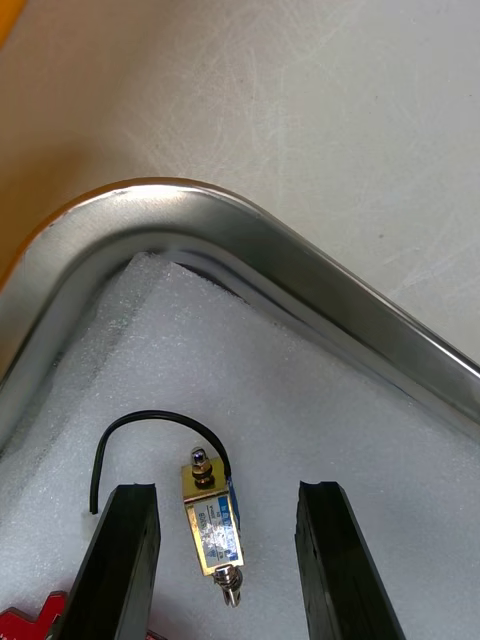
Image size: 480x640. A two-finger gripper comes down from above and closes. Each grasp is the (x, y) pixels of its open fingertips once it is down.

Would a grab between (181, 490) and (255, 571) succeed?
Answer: No

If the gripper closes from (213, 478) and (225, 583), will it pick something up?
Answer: No

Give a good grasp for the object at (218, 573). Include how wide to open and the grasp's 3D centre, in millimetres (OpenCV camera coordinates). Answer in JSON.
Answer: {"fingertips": [[164, 541], [274, 519]], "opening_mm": 37, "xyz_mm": [-4, 72, 128]}

